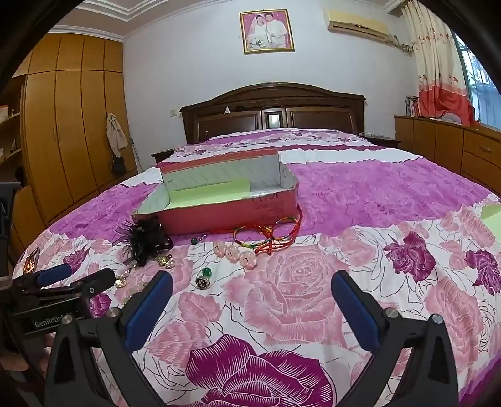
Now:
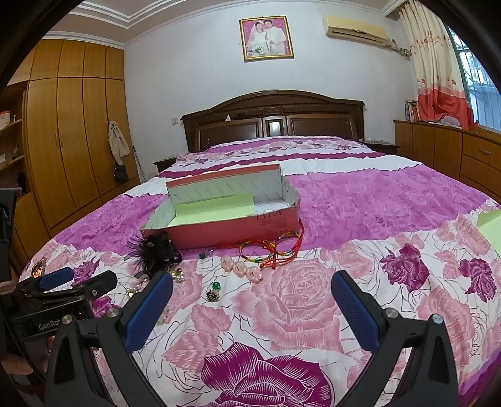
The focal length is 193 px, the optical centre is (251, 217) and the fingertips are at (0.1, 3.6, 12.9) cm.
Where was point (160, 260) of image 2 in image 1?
[149, 245]
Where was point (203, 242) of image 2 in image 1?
[196, 227]
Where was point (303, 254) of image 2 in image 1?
[302, 240]
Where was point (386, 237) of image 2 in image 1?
[389, 225]
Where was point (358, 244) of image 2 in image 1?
[360, 230]
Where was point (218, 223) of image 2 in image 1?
[211, 206]
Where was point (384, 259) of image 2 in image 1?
[388, 247]
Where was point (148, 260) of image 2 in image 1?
[138, 245]
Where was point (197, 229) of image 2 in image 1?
[189, 213]
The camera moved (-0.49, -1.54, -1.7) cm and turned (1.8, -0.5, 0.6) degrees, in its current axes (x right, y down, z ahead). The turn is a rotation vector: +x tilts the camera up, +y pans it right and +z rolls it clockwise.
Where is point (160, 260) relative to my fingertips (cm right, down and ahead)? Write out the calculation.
Match in image 1: (149, 245)
Lens distortion: too large to triangulate
Depth by eye ~ 26.6 cm
Right of the camera ~ -13.9 cm
Down from the camera ~ 6.6 cm
Offset = (right, down, depth) - fingertips = (-13.9, 6.6, 26.6) - (0.1, 3.6, 12.9) = (-14.0, 3.0, 13.7) cm
Would the fingertips close on that exact spot? no
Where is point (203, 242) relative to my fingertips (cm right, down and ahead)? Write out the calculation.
Match in image 1: (196, 227)
Lens distortion: small
Without the rotation = (196, 227) rotated by (-1.8, 0.5, -0.6) degrees = (198, 234)
Shift in y = 234 - 242 = -8 px, too small to triangulate
Depth by eye ~ 30.6 cm
Right of the camera ~ -7.8 cm
Down from the camera ~ 4.1 cm
Offset = (right, down, depth) - fingertips = (-7.8, 4.1, 30.6) - (0.1, 3.6, 12.9) = (-7.9, 0.5, 17.7) cm
Would the fingertips close on that exact spot? no
